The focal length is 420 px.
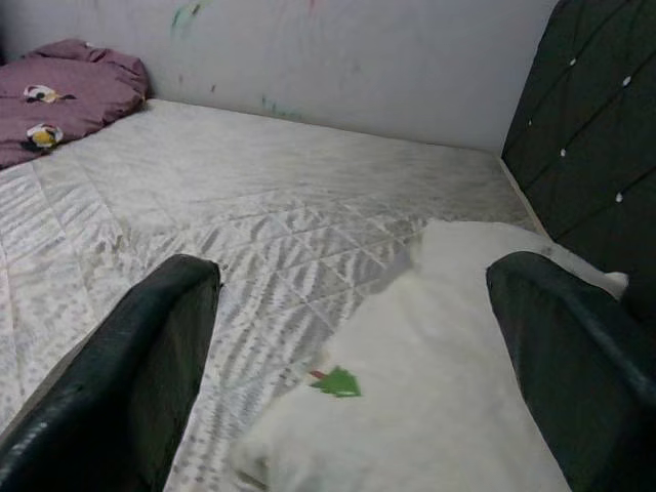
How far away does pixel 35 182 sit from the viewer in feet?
2.918

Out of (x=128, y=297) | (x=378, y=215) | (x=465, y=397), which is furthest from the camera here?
(x=378, y=215)

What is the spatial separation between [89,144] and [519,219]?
1104 millimetres

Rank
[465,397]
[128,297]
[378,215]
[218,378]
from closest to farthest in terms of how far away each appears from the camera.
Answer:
[128,297], [465,397], [218,378], [378,215]

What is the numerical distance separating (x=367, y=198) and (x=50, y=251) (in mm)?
650

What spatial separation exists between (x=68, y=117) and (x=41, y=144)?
0.541 feet

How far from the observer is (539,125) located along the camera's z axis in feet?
3.618

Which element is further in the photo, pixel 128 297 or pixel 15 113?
pixel 15 113

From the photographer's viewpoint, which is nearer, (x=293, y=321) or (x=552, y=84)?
(x=293, y=321)

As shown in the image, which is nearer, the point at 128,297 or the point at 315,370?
the point at 128,297

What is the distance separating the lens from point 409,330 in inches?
17.26

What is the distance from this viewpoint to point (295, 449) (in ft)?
1.148

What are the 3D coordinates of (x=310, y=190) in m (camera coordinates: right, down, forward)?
(-0.047, -0.126, 1.005)

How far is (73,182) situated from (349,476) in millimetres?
872

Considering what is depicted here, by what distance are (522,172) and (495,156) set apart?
0.211 meters

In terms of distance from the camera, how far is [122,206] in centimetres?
84.8

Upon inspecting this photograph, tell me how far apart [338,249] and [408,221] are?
21.0 centimetres

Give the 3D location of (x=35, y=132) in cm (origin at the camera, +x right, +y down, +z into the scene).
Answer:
(-72.1, -26.9, 101.9)

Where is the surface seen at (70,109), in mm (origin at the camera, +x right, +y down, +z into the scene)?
(-744, -383, 1191)

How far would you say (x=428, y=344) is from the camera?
0.416 meters

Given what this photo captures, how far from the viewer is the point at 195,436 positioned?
0.465 metres

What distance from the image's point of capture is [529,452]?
33.3cm

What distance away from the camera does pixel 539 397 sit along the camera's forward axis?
0.275 ft
